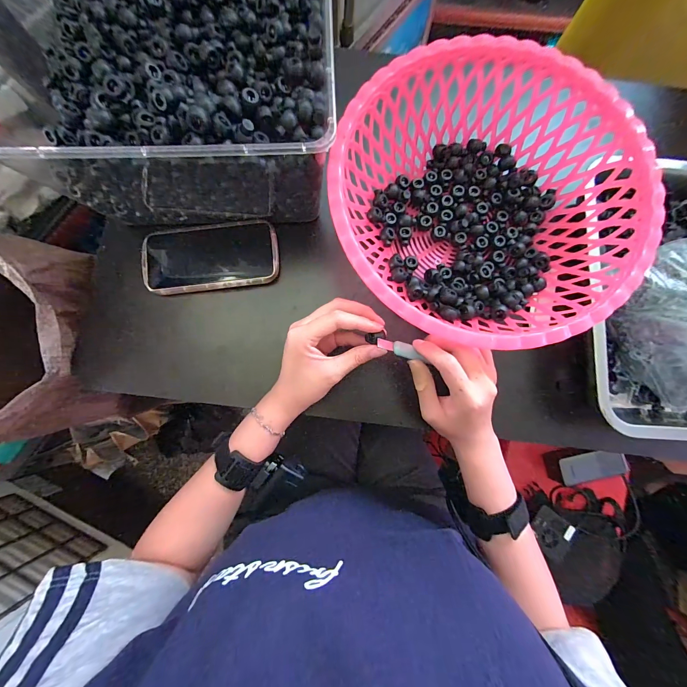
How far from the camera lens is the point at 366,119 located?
30.0 cm

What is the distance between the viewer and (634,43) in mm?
737

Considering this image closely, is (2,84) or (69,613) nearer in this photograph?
(69,613)

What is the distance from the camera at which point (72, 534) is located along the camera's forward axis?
678mm

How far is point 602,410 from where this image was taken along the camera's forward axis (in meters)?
0.299

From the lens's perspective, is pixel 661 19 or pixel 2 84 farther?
pixel 661 19

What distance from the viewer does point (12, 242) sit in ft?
1.251

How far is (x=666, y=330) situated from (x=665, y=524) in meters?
1.155

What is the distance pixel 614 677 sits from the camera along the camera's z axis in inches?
9.52

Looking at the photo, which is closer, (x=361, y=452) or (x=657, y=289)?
(x=657, y=289)

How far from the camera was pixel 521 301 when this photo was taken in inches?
12.52

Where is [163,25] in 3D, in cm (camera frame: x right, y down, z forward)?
(-17.1, -30.4, 28.2)

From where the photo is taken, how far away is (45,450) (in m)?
0.993

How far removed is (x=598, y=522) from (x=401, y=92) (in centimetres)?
82.1

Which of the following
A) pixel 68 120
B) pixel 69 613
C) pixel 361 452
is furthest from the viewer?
pixel 361 452

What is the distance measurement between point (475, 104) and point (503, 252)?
0.557 feet

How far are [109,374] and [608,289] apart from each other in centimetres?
52.6

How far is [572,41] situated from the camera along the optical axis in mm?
868

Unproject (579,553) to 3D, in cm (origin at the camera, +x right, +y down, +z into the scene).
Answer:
(49.6, 44.2, 61.8)

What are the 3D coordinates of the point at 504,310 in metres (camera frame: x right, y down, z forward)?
(0.168, -0.034, 0.306)

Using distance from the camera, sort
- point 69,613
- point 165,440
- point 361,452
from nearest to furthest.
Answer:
point 69,613 → point 361,452 → point 165,440

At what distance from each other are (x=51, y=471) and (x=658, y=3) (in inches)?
83.50
